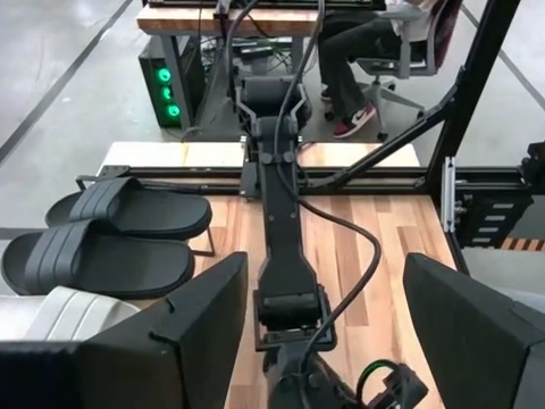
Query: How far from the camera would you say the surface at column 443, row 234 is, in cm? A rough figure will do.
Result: about 72 cm
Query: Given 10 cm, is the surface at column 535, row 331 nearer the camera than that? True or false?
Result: true
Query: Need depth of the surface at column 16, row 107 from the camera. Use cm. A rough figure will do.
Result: about 270 cm
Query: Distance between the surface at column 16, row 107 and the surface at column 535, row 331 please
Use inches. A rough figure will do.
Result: about 130 in
